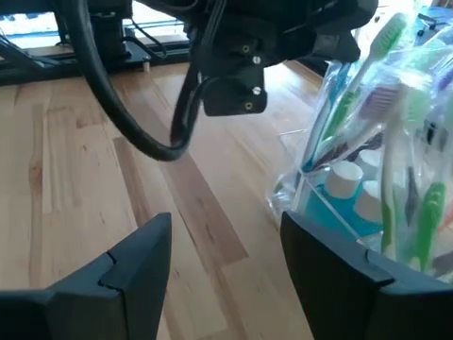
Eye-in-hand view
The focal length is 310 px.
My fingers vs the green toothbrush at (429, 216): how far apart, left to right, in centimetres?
12.6 centimetres right
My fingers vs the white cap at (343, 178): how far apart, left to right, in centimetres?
9.3 centimetres right
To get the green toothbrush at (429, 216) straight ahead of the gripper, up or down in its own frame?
down
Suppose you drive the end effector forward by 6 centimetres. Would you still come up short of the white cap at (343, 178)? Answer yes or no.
yes
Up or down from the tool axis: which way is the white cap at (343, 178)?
down
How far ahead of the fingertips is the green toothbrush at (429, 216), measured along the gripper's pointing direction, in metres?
approximately 0.065 metres
